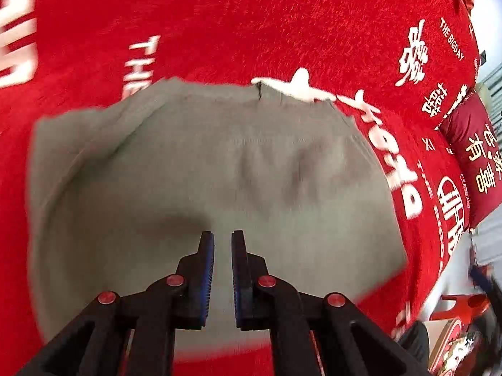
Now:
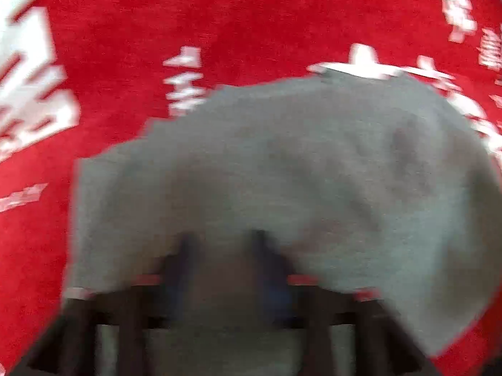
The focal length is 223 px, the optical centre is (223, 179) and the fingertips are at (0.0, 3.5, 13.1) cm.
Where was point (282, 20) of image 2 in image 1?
[243, 33]
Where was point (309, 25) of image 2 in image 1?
[264, 42]
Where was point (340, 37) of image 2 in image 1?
[287, 59]
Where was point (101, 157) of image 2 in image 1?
[58, 120]
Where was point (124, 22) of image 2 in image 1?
out of view
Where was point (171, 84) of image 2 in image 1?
[132, 65]
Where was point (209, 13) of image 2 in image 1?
[183, 11]
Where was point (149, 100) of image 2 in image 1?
[106, 75]
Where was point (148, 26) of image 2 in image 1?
[126, 8]
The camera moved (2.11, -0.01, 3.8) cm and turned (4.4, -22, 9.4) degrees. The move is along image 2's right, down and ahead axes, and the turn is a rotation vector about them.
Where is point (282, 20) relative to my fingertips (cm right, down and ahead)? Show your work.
Match in image 1: (243, 33)
Lens distortion: too large to triangulate
Estimated depth ≈ 19.6 cm
Right of the camera ≈ 6.6 cm
Down from the camera ≈ -17.8 cm
From the fingertips = (right, down, depth) − fingertips = (6.6, -17.8, 19.6) − (0.0, 3.5, 13.1) = (6.6, -21.3, 6.5) cm
Would closing now pinch that exact spot? no
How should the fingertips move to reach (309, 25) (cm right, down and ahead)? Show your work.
Match in image 1: (264, 42)
Lens distortion: too large to triangulate
Estimated depth ≈ 19.9 cm
Right of the camera ≈ 10.0 cm
Down from the camera ≈ -18.0 cm
From the fingertips = (right, down, depth) − fingertips = (10.0, -18.0, 19.9) − (0.0, 3.5, 13.1) = (10.0, -21.5, 6.8) cm
Would closing now pinch that exact spot? no
